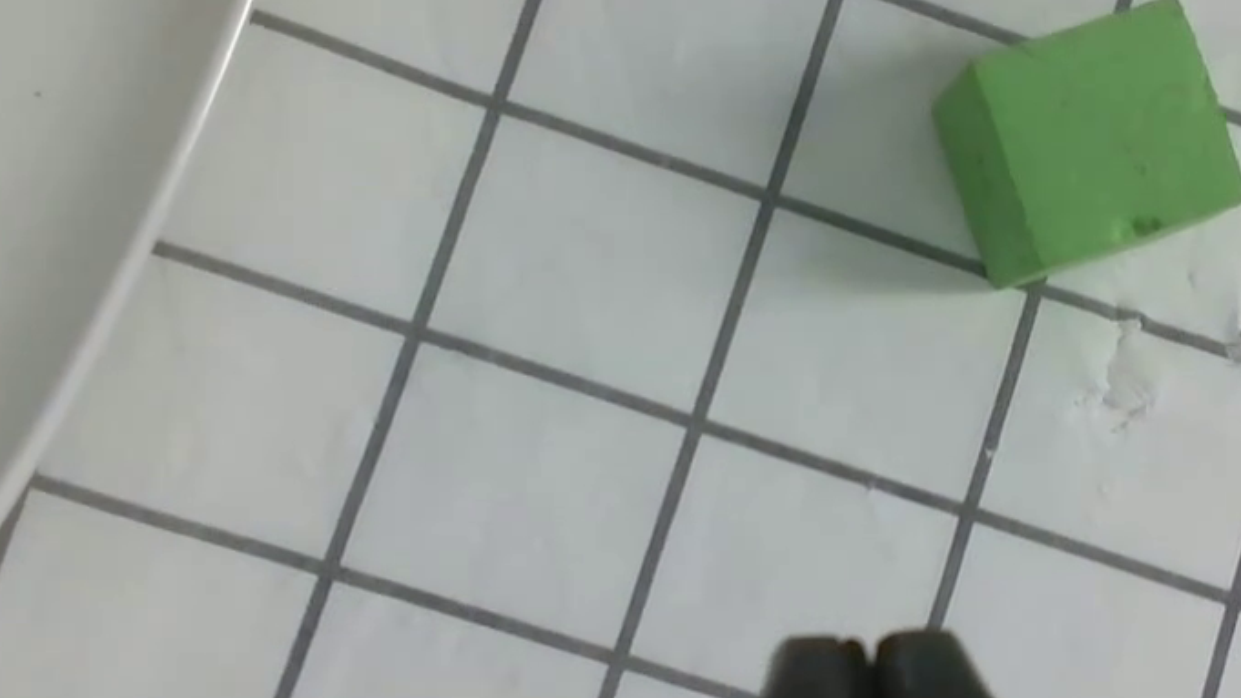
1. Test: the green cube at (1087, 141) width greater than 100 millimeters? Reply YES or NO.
NO.
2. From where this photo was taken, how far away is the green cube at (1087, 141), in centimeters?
25.3 centimeters.
